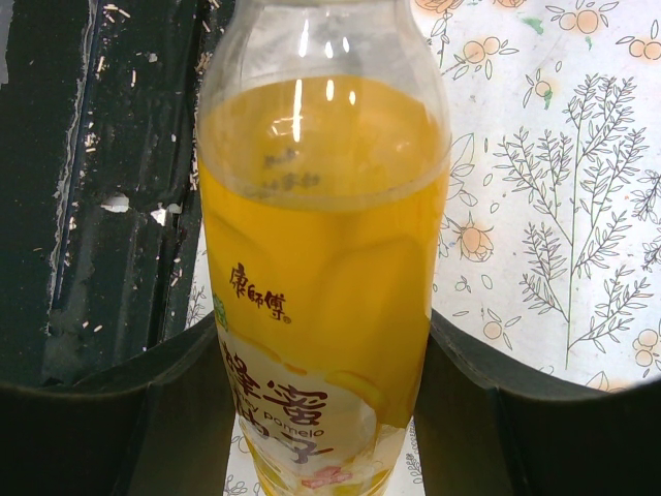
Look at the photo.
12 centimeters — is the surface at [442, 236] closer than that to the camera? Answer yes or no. no
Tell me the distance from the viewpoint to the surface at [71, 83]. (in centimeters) 24.6 centimeters from the camera.
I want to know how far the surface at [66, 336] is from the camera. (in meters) About 0.240 meters.
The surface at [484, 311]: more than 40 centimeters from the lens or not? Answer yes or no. no
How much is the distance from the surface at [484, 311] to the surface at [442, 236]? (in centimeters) I'd say 4.6 centimeters.
